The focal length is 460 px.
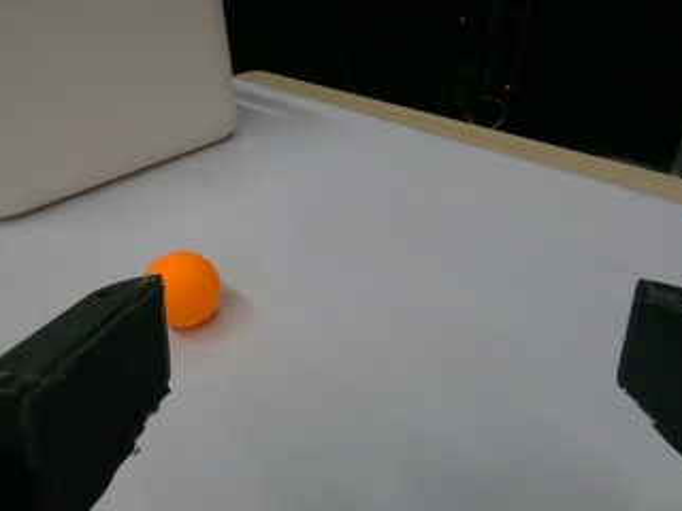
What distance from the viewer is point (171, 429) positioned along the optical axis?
0.200 m

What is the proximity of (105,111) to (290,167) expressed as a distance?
0.150 m

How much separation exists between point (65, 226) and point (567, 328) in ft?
1.114

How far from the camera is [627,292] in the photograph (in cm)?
25.1

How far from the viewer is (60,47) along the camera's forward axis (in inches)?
12.62

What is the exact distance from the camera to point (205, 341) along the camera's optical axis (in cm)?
24.0

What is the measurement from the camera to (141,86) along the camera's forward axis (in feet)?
1.222

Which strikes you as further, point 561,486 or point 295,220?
point 295,220

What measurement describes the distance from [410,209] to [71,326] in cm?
29.0

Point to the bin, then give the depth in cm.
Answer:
[67,96], 33.5 cm

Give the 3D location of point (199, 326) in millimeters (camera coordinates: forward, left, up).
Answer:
(249, 76, -38)

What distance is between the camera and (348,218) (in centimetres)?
32.7

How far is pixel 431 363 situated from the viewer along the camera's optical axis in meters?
0.221

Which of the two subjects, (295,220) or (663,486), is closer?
(663,486)

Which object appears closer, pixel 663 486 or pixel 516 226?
pixel 663 486

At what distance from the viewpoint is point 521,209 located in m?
0.324

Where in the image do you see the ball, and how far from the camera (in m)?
(184, 288), 0.230 m

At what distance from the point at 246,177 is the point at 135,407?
0.335m

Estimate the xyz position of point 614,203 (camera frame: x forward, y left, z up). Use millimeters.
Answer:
(324, -194, 37)
